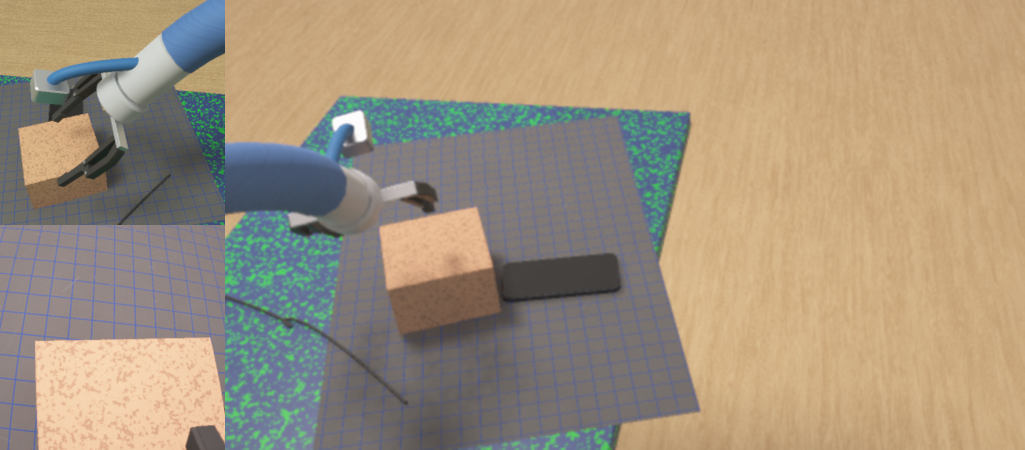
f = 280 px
lens-to-box at pixel (123,435) distance ... 149 millimeters
the spot at (86,297) observed depth ... 257 millimeters
depth to the spot at (118,443) ... 147 millimeters
distance camera to the spot at (99,265) ... 274 millimeters
